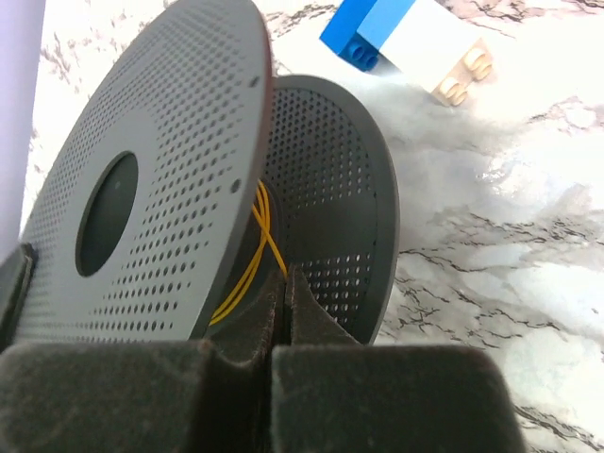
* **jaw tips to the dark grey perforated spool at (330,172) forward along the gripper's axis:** 0.04 m
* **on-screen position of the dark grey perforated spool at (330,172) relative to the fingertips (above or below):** above
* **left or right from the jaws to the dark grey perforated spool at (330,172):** right
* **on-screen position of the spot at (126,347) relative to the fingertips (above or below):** below
